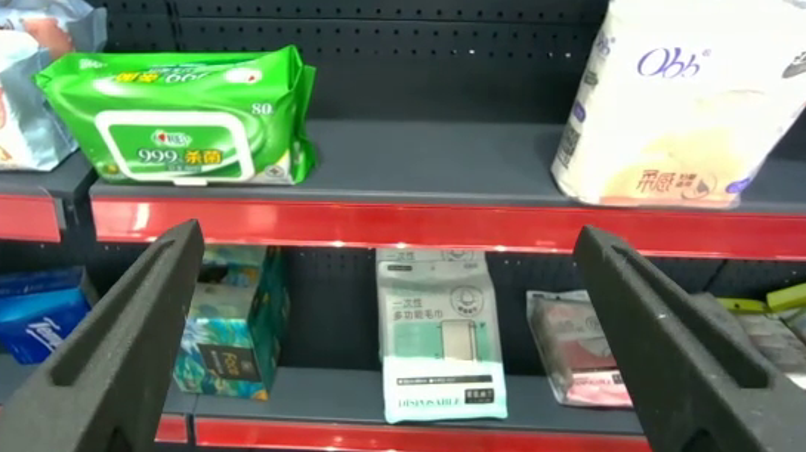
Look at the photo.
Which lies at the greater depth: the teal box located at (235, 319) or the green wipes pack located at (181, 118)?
The teal box
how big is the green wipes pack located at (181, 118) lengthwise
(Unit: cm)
18.3 centimetres
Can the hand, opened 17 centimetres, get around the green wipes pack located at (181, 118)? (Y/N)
Y
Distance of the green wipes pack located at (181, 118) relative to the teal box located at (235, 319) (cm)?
27.7 centimetres
